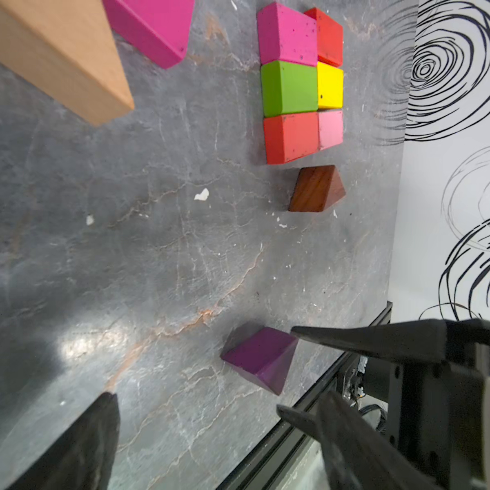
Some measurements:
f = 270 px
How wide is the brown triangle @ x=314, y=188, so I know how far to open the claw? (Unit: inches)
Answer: Approximately 1.7 in.
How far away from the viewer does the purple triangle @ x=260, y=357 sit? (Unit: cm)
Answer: Approximately 17.9 cm.
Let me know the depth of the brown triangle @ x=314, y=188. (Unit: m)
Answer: Approximately 0.224 m.
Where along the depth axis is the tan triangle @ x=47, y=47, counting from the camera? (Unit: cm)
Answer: Approximately 7.0 cm.
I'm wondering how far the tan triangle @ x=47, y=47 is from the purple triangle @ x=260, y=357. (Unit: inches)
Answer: Approximately 6.9 in.
